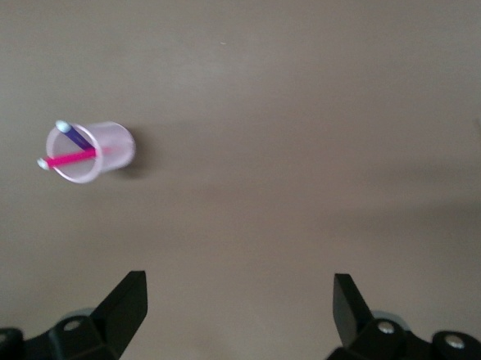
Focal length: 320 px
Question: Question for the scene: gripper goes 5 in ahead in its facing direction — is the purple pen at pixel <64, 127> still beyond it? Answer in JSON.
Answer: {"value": true}

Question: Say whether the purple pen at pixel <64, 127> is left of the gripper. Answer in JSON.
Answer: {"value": true}

